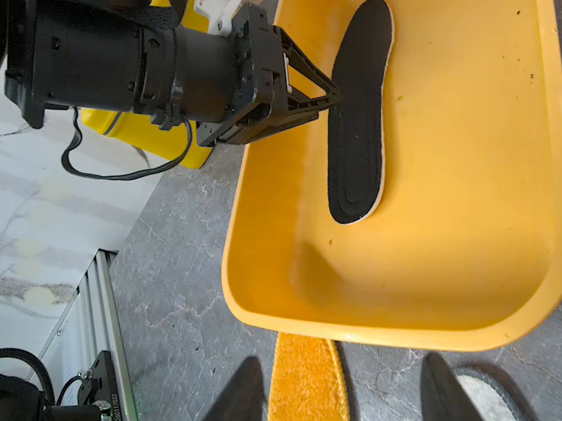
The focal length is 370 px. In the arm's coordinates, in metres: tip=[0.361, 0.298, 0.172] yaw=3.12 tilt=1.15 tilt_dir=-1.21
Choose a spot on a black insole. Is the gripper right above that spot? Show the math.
Black insole: pixel (354, 119)
Where the gripper would land: (524, 399)
Offset right in the picture ≈ -0.092 m
Offset up in the picture ≈ 0.209 m
Picture right, in the arm's axes = (cos(yaw), sin(yaw)) = (cos(3.12), sin(3.12)) = (-1.000, 0.022)
Picture up, in the arm's axes = (-sin(yaw), cos(yaw)) = (-0.022, -1.000)
Move = offset right × picture right + offset up × picture up = -0.092 × (-1.000, 0.022) + 0.209 × (-0.022, -1.000) = (0.087, -0.211) m
Goal = tip + move = (0.361, 0.298) + (0.087, -0.211) = (0.448, 0.087) m
Length of the move = √(0.087² + (-0.211)²) = 0.228 m
Lined up (within 0.02 m)? 0.228 ≥ 0.02, so no
